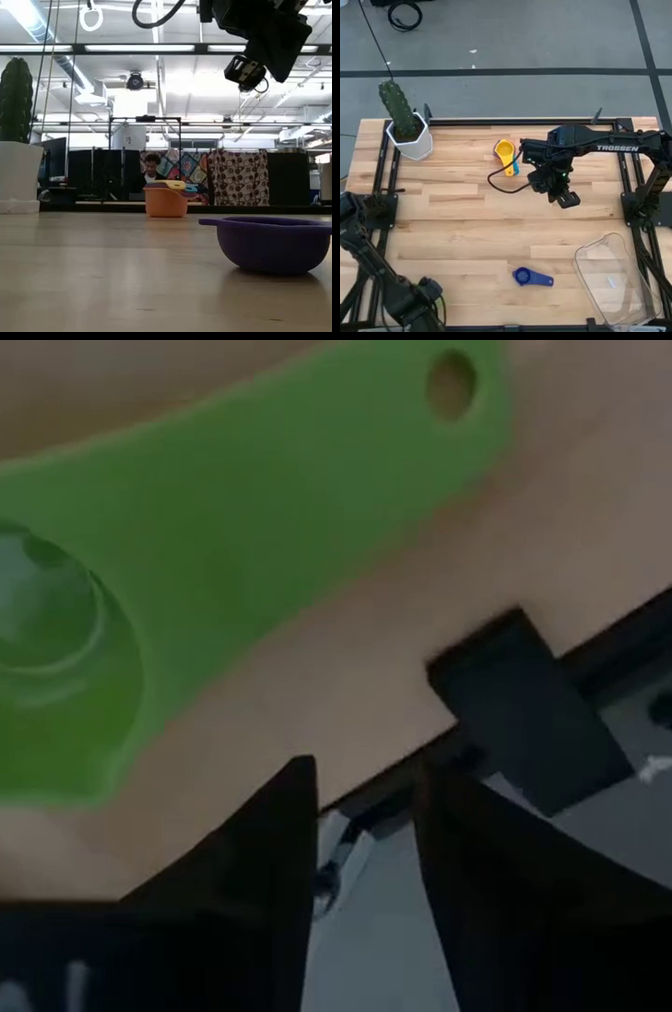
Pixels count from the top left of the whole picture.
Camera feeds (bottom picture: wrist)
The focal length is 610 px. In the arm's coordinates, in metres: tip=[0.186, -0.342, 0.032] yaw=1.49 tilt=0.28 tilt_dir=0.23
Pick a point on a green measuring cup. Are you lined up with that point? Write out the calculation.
Green measuring cup: pixel (53, 620)
Where the gripper would land: (344, 659)
Gap right in the picture: about -0.064 m
Gap up in the picture: about 0.015 m
Picture right, in the arm's axes = (cos(yaw), sin(yaw)) = (cos(1.49), sin(1.49)) = (0.081, 0.997)
Picture up, in the arm's axes = (-sin(yaw), cos(yaw)) = (-0.997, 0.081)
Move = gap right * picture right + gap up * picture up = -0.064 * (0.081, 0.997) + 0.015 * (-0.997, 0.081) = (-0.020, -0.063) m
New position = tip + move = (0.186, -0.342) + (-0.020, -0.063) = (0.166, -0.405) m
Length of the move = sqrt((-0.020)^2 + (-0.063)^2) = 0.066 m
Lined up (within 0.02 m)? 0.066 >= 0.02, so no
